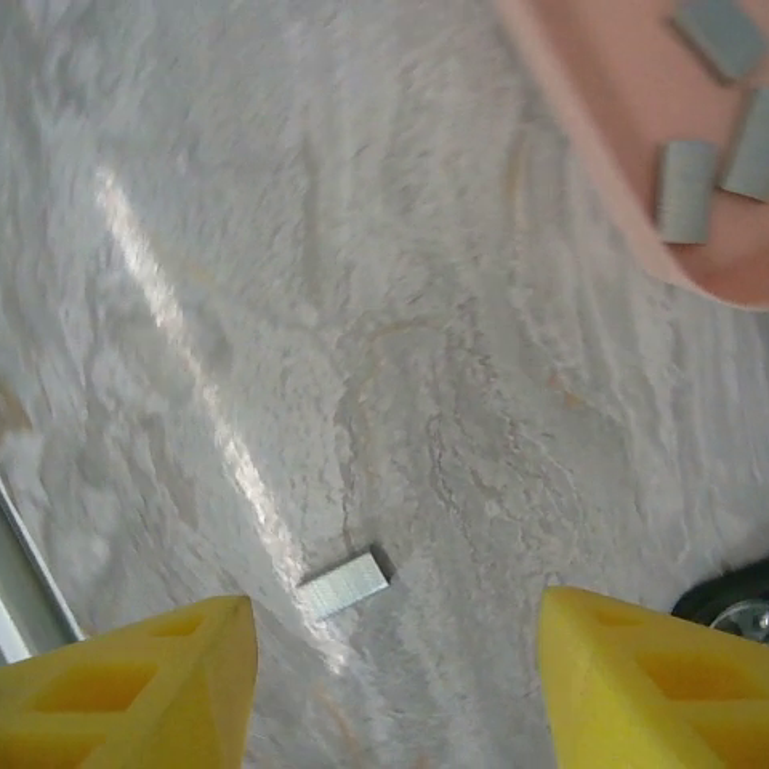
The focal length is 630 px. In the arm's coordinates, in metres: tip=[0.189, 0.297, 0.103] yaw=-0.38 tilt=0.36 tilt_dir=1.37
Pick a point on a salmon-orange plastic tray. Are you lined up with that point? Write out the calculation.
Salmon-orange plastic tray: at (628, 88)
Going straight down, the gripper lands at: (415, 478)
Error right in the image ≈ 0.059 m
Error up in the image ≈ 0.105 m
Image right, in the arm's axes = (cos(yaw), sin(yaw)) = (cos(-0.38), sin(-0.38)) = (0.929, -0.371)
Image up, in the arm's axes = (-sin(yaw), cos(yaw)) = (0.371, 0.929)
Move = error right × image right + error up × image up = 0.059 × (0.929, -0.371) + 0.105 × (0.371, 0.929) = (0.094, 0.076) m
Goal = tip + move = (0.189, 0.297) + (0.094, 0.076) = (0.283, 0.373) m
Length of the move = √(0.094² + 0.076²) = 0.121 m
Lined up (within 0.02 m)? 0.121 ≥ 0.02, so no
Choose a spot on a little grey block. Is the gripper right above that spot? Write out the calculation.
Little grey block: at (766, 135)
Going straight down, the gripper lands at: (415, 478)
Error right in the image ≈ 0.093 m
Error up in the image ≈ 0.092 m
Image right, in the arm's axes = (cos(yaw), sin(yaw)) = (cos(-0.38), sin(-0.38)) = (0.929, -0.371)
Image up, in the arm's axes = (-sin(yaw), cos(yaw)) = (0.371, 0.929)
Move = error right × image right + error up × image up = 0.093 × (0.929, -0.371) + 0.092 × (0.371, 0.929) = (0.121, 0.051) m
Goal = tip + move = (0.189, 0.297) + (0.121, 0.051) = (0.310, 0.348) m
Length of the move = √(0.121² + 0.051²) = 0.131 m
Lined up (within 0.02 m)? 0.131 ≥ 0.02, so no
